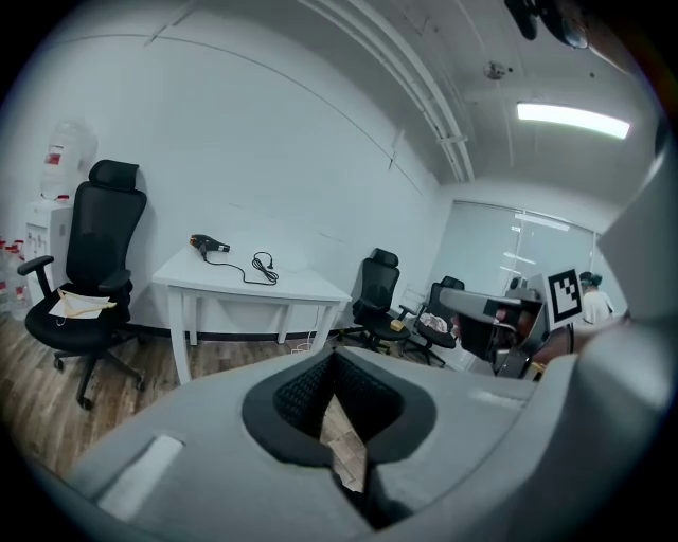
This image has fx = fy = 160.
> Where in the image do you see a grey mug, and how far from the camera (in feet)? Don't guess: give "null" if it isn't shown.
null
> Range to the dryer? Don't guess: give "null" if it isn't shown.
2.6 feet
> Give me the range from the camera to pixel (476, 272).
6.5 feet
